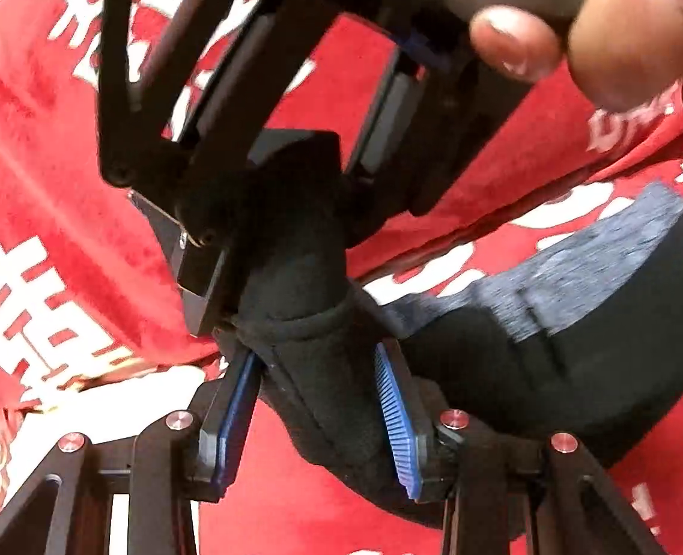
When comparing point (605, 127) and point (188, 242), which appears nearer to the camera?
point (188, 242)

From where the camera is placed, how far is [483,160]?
0.31 m

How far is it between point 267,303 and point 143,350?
1.475 feet

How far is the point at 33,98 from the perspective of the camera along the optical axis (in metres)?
0.26

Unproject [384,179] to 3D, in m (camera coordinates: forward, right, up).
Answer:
(0.105, 0.012, 0.028)

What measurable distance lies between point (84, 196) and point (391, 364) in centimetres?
38.5

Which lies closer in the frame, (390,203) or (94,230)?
(390,203)

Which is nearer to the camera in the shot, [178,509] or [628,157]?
[178,509]

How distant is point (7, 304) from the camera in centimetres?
39.1

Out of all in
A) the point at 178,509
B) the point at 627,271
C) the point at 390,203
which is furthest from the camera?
the point at 627,271

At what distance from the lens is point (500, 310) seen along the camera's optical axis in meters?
0.29

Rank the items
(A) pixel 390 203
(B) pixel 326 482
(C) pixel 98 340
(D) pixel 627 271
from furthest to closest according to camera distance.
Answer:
(C) pixel 98 340 > (B) pixel 326 482 > (D) pixel 627 271 > (A) pixel 390 203

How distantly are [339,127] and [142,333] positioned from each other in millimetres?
369

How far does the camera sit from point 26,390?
483mm

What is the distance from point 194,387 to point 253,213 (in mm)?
418

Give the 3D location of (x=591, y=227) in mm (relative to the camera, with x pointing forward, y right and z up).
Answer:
(288, 233, 42)

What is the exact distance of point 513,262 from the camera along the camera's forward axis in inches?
13.56

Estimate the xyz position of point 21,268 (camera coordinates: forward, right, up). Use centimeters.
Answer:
(36.8, -42.9, 0.4)

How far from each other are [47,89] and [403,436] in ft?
1.38

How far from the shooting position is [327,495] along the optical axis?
0.29 meters

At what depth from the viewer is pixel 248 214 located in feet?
0.32

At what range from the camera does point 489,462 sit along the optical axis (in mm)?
67

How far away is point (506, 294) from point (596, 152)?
0.20 m
